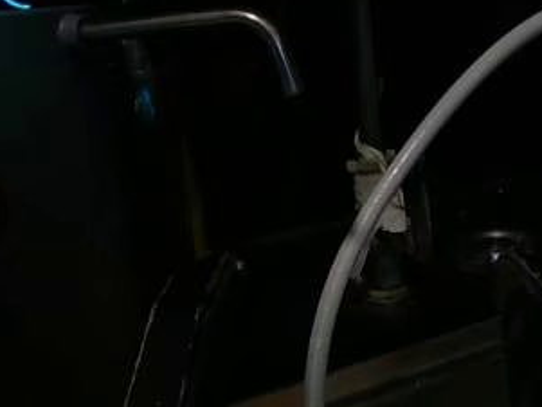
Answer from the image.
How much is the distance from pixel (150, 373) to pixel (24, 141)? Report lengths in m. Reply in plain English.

Pixel (150, 373) and pixel (24, 141) are 0.282 m apart.

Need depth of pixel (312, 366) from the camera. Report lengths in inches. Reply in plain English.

The range from the camera to pixel (312, 366) is 14.3 in.

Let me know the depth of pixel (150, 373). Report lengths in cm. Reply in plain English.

Along the camera's viewing axis, pixel (150, 373) is 7.5 cm out.

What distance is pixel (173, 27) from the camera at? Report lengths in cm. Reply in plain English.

From the viewpoint of this photo, pixel (173, 27) is 32.0 cm away.

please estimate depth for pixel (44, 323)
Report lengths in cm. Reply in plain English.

The depth of pixel (44, 323) is 36.3 cm.

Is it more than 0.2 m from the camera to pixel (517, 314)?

No.

